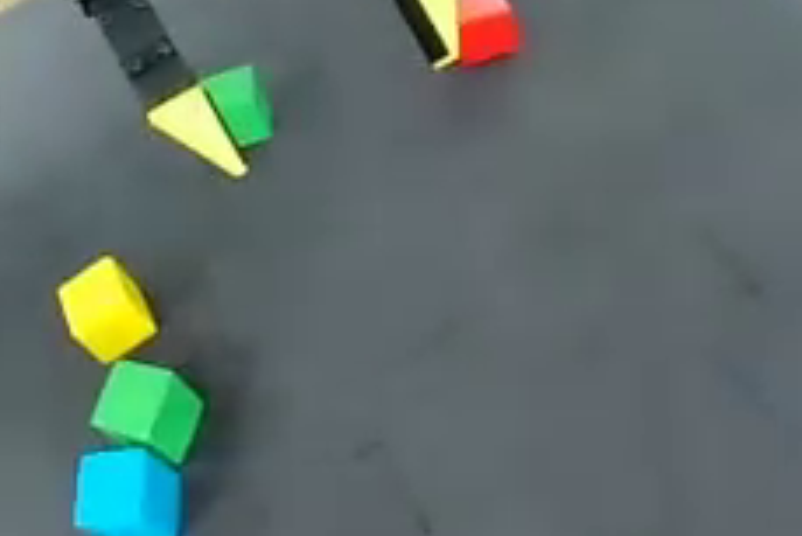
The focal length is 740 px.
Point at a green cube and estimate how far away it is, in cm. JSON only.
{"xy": [148, 411], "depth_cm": 27.7}
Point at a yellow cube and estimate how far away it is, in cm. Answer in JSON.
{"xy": [103, 306], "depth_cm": 30.9}
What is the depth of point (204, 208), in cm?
36.4
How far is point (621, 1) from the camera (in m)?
0.38
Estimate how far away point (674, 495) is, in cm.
24.6
